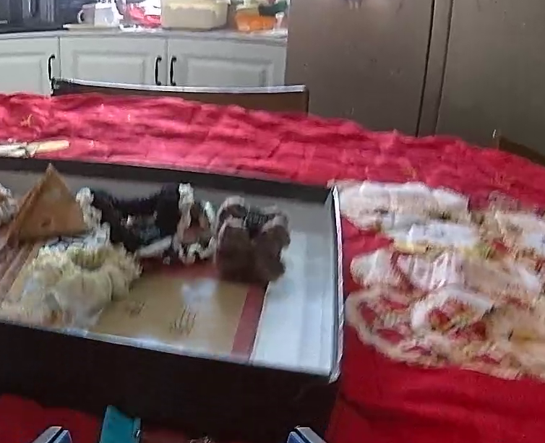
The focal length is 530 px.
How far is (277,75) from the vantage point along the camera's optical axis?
1856mm

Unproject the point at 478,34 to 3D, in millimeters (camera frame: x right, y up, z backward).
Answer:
(583, 532, -1369)

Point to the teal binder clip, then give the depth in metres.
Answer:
(118, 437), 0.196 metres

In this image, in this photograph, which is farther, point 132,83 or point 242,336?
point 132,83

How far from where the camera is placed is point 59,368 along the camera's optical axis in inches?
7.96

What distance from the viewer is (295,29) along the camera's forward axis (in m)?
1.45

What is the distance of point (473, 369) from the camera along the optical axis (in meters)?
0.27

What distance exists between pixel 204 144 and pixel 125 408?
411 mm

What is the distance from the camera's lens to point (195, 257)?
32.9 centimetres

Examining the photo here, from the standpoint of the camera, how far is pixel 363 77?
4.827ft

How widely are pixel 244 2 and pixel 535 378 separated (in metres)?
1.99

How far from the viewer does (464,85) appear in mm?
1426

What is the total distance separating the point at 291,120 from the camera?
0.71m

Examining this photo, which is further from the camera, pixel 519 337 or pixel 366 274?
pixel 366 274

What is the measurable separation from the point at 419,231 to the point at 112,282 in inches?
10.04

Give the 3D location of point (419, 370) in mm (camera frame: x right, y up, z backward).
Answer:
(78, -73, -264)

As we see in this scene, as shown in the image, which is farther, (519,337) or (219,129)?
(219,129)

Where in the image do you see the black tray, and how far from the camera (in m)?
(221, 372), 0.194 m

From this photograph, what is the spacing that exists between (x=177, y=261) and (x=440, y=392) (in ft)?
0.57
